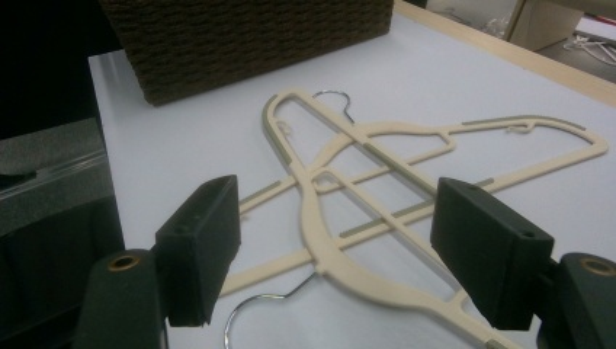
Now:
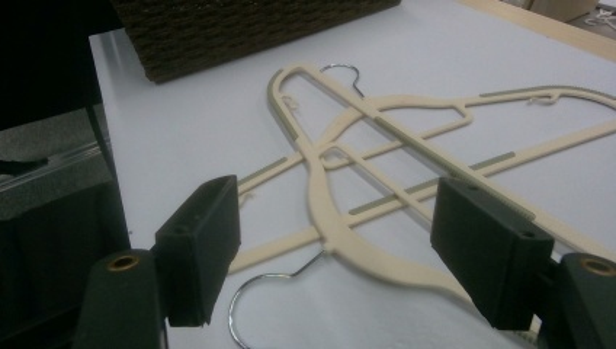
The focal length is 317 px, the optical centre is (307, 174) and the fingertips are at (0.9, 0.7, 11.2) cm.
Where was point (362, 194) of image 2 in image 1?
[352, 217]
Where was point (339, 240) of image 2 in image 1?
[330, 262]
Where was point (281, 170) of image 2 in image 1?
[275, 194]
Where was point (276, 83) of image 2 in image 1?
[271, 108]
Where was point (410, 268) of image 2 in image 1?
[397, 289]
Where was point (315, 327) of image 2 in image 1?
[308, 347]
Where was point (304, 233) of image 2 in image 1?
[296, 255]
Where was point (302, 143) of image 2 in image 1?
[296, 167]
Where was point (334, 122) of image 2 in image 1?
[326, 147]
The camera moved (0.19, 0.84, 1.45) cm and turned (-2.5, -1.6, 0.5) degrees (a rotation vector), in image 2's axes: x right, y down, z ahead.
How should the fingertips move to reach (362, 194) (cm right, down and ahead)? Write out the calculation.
Same point in image 1: (352, 217)
Lens distortion: small
With the camera's turn undone = (352, 217) rotated by (2.5, 1.6, -0.5) degrees = (361, 203)
Disparity in y = 203 − 194 = 9 px, too small to triangulate
Estimated depth ≈ 25.2 cm
Right of the camera = (x − centre x) × depth ÷ focal length = (362 − 307) × 25.2 ÷ 317 = 4.4 cm
Down from the camera = (y − centre y) × depth ÷ focal length = (194 − 174) × 25.2 ÷ 317 = 1.6 cm
Offset = (right, down, depth) − fingertips = (4.4, 1.6, 25.2) − (0.9, 0.7, 11.2) = (3.5, 0.9, 14.0) cm
Between the fingers? no
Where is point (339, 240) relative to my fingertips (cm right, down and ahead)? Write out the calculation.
Same point in image 1: (330, 262)
Lens distortion: small
With the camera's turn undone = (330, 262) rotated by (2.5, 1.6, -0.5) degrees = (339, 247)
Disparity in y = 247 − 240 = 7 px, too small to triangulate
Estimated depth ≈ 22.3 cm
Right of the camera = (x − centre x) × depth ÷ focal length = (339 − 307) × 22.3 ÷ 317 = 2.3 cm
Down from the camera = (y − centre y) × depth ÷ focal length = (240 − 174) × 22.3 ÷ 317 = 4.6 cm
Offset = (right, down, depth) − fingertips = (2.3, 4.6, 22.3) − (0.9, 0.7, 11.2) = (1.4, 3.9, 11.1) cm
Between the fingers? no
